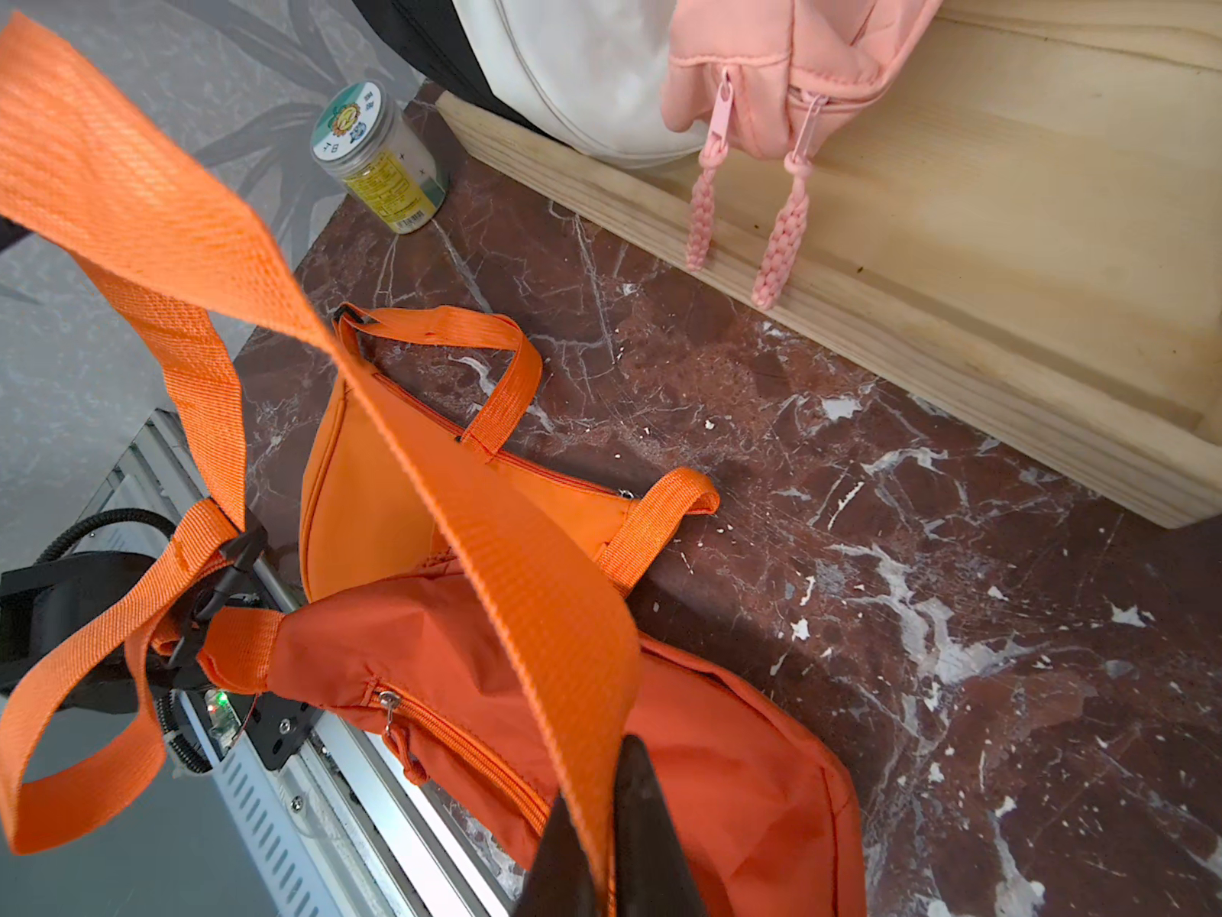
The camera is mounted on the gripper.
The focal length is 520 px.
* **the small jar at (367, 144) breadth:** 72mm.
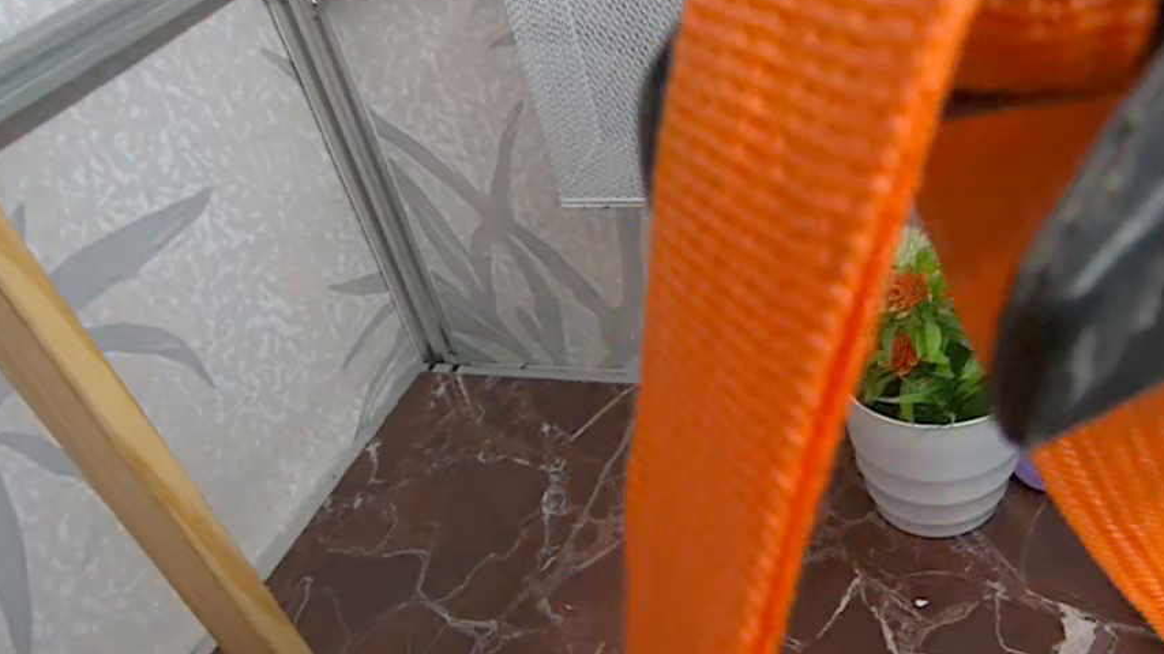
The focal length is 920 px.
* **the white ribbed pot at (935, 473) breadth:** 97mm.
